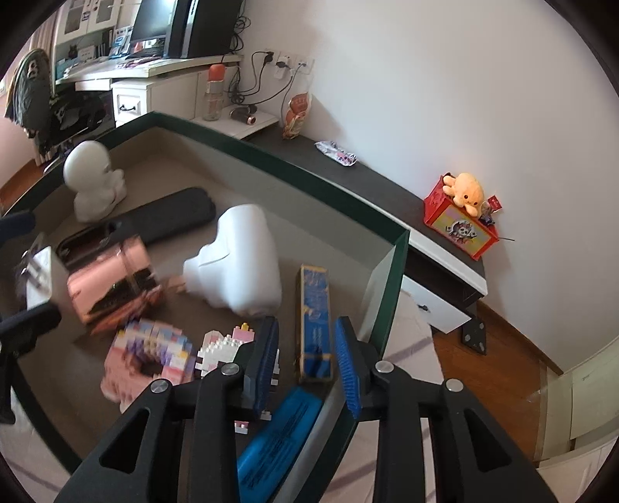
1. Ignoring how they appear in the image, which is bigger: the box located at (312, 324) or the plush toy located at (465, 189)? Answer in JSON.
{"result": "plush toy"}
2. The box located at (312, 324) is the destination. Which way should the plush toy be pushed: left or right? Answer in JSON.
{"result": "left"}
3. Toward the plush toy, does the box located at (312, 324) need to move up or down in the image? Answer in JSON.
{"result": "up"}
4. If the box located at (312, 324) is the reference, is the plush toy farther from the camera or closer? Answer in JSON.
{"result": "farther"}
